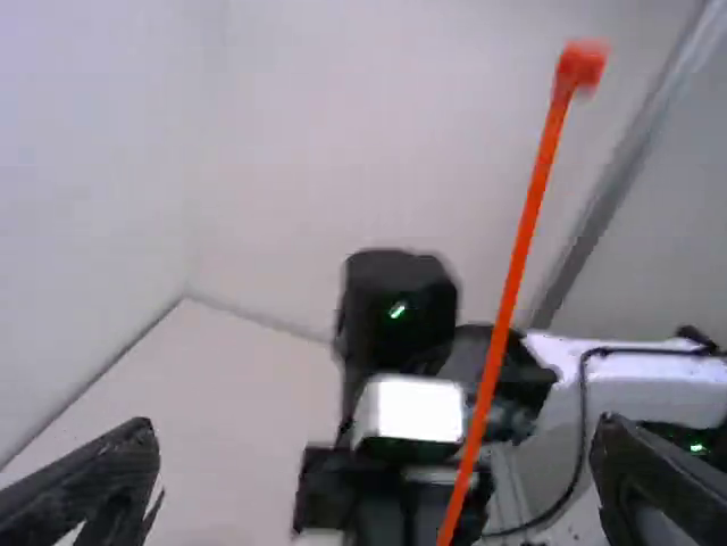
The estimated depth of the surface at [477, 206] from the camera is 91.2cm.
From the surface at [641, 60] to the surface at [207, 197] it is 88.2cm.
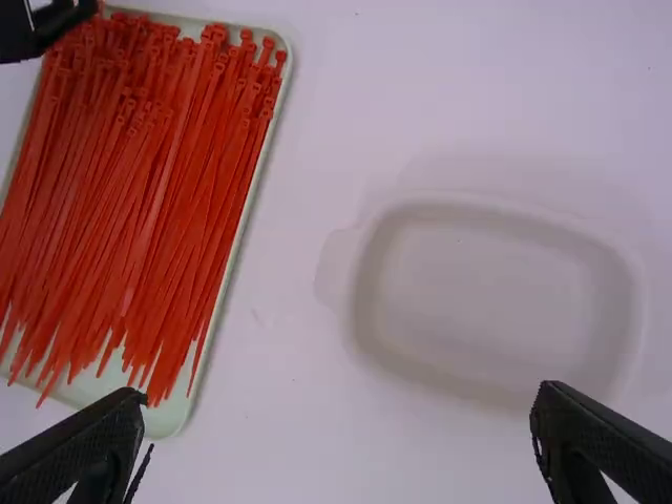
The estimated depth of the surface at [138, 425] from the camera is 9.4cm.
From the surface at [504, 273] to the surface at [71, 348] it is 38.9cm.
